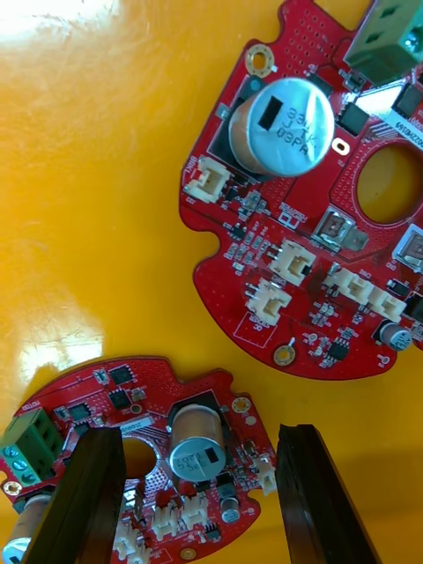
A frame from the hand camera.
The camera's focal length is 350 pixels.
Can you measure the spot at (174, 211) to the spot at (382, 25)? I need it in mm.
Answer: 56 millimetres
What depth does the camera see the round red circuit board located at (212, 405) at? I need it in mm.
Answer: 110 millimetres
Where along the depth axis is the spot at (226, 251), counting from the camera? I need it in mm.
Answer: 81 millimetres
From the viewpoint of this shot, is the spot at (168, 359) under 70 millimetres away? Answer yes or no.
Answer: no
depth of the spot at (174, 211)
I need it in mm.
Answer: 87 millimetres
